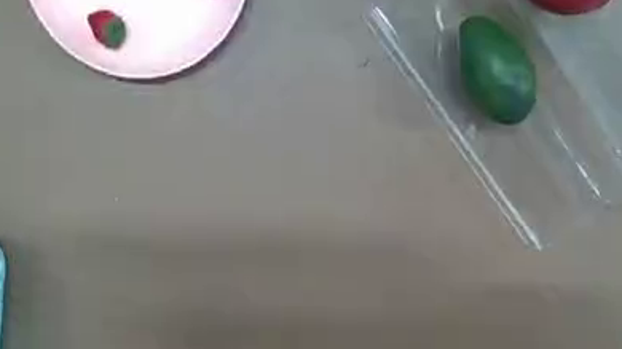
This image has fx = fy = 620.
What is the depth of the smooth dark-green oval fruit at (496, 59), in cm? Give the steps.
Physical span ≈ 8.3 cm
Edges: (495, 21), (500, 122)
Apparent span = sqrt((500 - 495)^2 + (122 - 21)^2) = 101 px
Depth = focal length * physical span / apparent span = 620 * 8.3 / 101 = 51.0 cm
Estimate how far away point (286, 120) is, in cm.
59.3
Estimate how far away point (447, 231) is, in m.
0.626
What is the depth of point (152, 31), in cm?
55.9
